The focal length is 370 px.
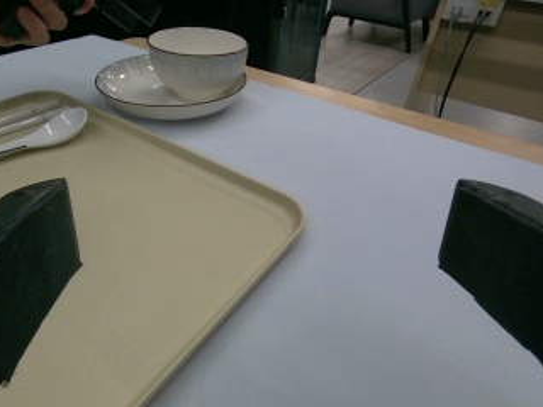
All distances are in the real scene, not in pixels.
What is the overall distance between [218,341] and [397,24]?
10.096 ft

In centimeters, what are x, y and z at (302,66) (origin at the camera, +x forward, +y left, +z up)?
(202.3, -16.7, 74.3)

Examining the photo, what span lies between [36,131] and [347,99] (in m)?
0.413

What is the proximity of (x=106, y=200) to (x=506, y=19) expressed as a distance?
1439 mm

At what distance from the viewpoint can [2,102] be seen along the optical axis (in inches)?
15.38

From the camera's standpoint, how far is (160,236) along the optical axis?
0.267 meters

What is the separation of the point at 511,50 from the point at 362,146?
1221mm

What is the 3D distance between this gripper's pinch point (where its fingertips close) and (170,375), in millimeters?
117

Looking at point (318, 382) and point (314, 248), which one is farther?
point (314, 248)

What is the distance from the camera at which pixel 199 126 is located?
410mm

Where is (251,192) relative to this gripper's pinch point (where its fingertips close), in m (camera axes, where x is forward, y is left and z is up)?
(0.199, 0.016, 0.016)

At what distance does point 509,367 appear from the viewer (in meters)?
0.216

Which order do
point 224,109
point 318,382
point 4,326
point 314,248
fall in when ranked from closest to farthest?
1. point 4,326
2. point 318,382
3. point 314,248
4. point 224,109

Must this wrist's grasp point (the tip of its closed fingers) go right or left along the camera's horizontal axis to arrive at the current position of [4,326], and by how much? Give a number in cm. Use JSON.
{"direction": "left", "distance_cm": 4.7}

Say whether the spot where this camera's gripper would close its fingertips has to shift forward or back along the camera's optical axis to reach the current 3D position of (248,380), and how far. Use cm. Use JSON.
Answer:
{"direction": "forward", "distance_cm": 8.1}

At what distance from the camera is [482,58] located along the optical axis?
1341 mm

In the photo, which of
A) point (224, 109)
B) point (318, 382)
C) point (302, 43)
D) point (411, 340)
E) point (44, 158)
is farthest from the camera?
point (302, 43)

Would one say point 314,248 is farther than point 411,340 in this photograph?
Yes

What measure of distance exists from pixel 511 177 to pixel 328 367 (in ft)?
0.949

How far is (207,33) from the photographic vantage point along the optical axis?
46.5 cm

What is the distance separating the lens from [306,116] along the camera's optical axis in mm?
450

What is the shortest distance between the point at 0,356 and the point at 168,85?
400mm

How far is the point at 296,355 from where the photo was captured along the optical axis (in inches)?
8.19

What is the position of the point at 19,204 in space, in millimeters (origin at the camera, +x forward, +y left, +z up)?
(71, 52, 0)

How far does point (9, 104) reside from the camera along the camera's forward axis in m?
0.397

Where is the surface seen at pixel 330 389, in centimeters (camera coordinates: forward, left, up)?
(19.5, -3.0, -9.7)

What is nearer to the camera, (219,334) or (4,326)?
(4,326)
